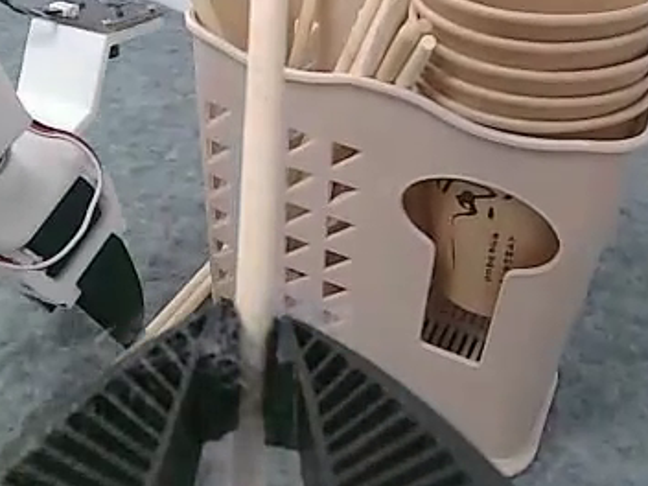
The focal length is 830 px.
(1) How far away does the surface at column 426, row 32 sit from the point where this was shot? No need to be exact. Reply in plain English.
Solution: The surface at column 426, row 32 lies at roughly 23 cm from the camera.
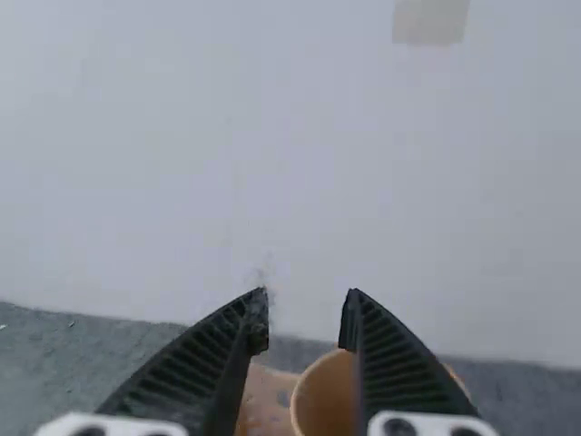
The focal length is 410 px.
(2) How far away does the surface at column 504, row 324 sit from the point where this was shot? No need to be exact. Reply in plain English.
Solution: The surface at column 504, row 324 lies at roughly 43 cm from the camera.
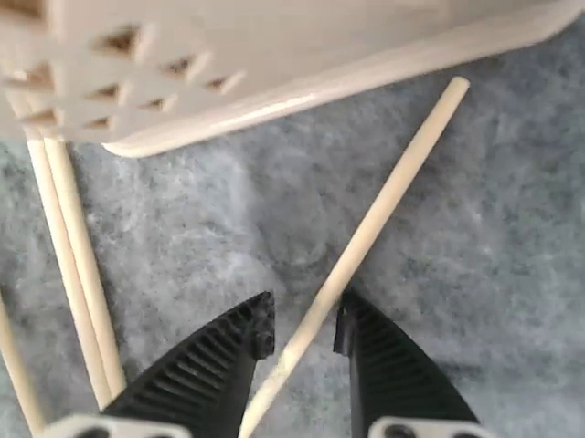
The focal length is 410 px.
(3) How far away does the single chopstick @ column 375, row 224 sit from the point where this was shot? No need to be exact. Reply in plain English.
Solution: The single chopstick @ column 375, row 224 lies at roughly 12 cm from the camera.
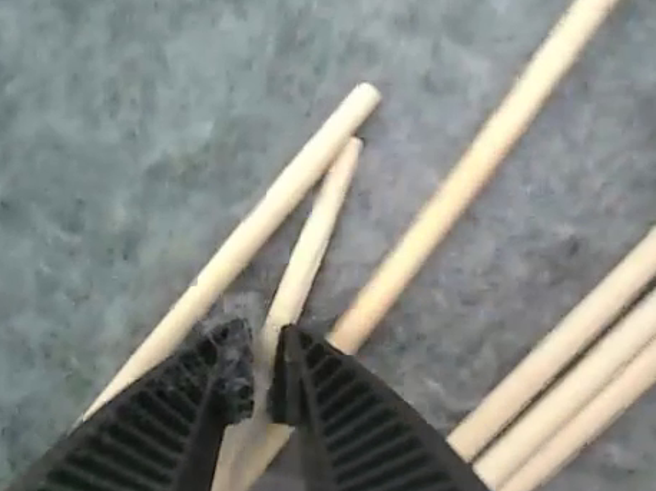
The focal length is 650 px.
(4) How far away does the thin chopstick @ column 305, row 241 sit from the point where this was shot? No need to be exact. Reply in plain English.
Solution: The thin chopstick @ column 305, row 241 lies at roughly 14 cm from the camera.
